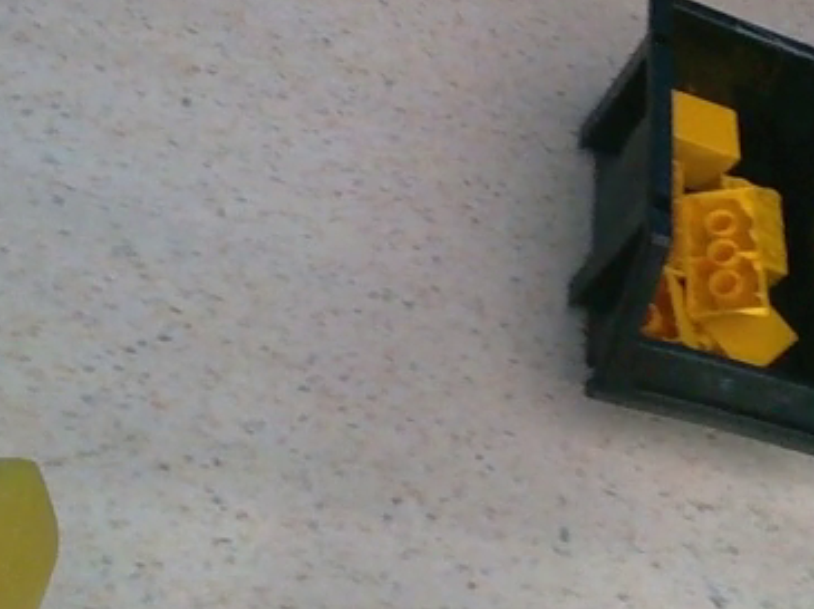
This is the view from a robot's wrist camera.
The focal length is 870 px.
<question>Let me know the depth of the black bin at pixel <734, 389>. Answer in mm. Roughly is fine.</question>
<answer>The black bin at pixel <734, 389> sits 335 mm from the camera.</answer>
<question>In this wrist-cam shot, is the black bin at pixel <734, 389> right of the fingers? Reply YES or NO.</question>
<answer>YES</answer>
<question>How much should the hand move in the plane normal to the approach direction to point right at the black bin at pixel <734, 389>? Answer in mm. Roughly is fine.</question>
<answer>To center the black bin at pixel <734, 389> on the tool axis, the gripper moves 98 mm to the right and 145 mm down.</answer>
